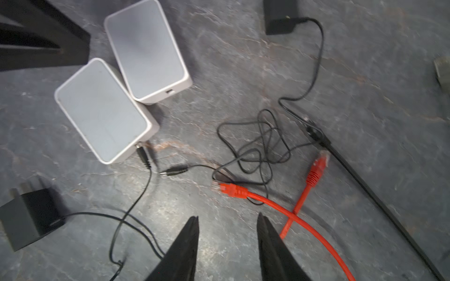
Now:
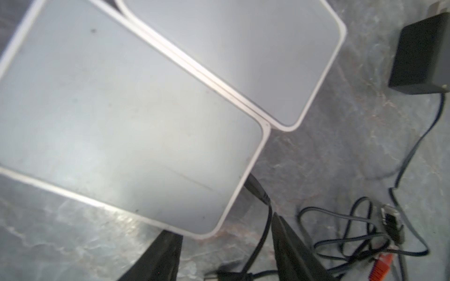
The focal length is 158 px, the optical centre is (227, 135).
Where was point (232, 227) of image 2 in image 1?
[172, 142]
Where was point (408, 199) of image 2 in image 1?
[336, 111]
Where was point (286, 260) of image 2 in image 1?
on the gripper
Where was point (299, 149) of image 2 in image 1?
[205, 90]
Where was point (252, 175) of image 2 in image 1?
[177, 110]
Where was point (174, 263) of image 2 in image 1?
on the gripper
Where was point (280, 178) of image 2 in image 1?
[196, 109]
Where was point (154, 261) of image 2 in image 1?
on the gripper
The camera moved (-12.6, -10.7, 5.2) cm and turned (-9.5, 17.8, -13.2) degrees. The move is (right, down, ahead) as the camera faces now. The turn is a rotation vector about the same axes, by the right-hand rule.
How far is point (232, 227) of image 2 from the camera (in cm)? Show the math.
Same point in image 1: (172, 142)
Lens distortion: small, but non-square pixels can throw off triangulation
Depth by eye: about 11.4 cm
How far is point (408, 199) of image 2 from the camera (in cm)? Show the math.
Same point in image 1: (336, 111)
Lens distortion: small
With the camera's turn undone = (336, 111) rotated by (9.5, -17.8, 13.2) degrees = (282, 107)
Parallax in x = 282 - 408 = -126 px
Pixels from centre = 282 - 227 = 55 px
Depth = (focal length * move right - pixels from centre * move ahead) / parallax = (158 * (-12.6) - 55 * 5.2) / (-126) = (-1990.8 - 286) / (-126) = -2276.8 / (-126) = 18.1 cm
